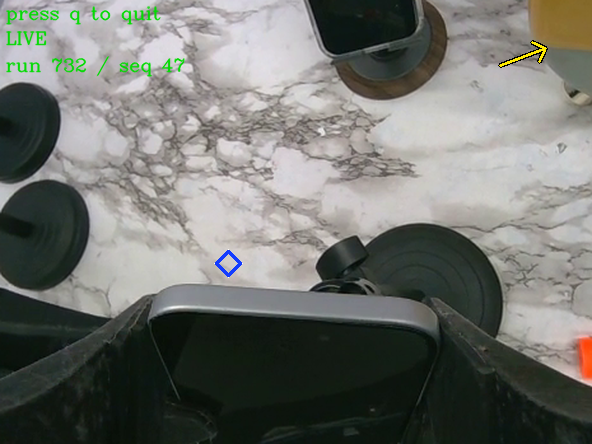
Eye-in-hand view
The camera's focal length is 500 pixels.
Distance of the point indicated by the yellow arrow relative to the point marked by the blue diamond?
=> About 28.2 centimetres
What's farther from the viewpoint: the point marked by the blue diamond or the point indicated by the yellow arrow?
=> The point marked by the blue diamond
